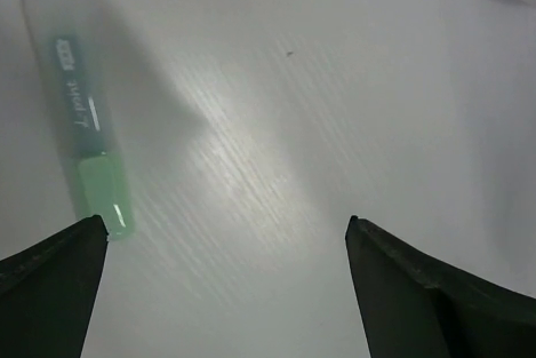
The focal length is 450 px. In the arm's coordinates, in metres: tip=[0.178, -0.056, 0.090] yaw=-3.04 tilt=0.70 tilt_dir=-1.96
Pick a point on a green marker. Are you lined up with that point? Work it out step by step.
Green marker: at (82, 132)
Spot straight below the gripper: (166, 168)
Offset right in the image ~ -0.038 m
Offset up in the image ~ 0.022 m
Image right, in the arm's axes = (cos(yaw), sin(yaw)) = (cos(-3.04), sin(-3.04)) = (-0.995, -0.101)
Image up, in the arm's axes = (-sin(yaw), cos(yaw)) = (0.101, -0.995)
Move = offset right * image right + offset up * image up = -0.038 * (-0.995, -0.101) + 0.022 * (0.101, -0.995) = (0.040, -0.018) m
New position = tip + move = (0.178, -0.056) + (0.040, -0.018) = (0.218, -0.074) m
Length of the move = sqrt(0.040**2 + (-0.018)**2) = 0.044 m
Lined up (within 0.02 m)? 0.044 >= 0.02, so no
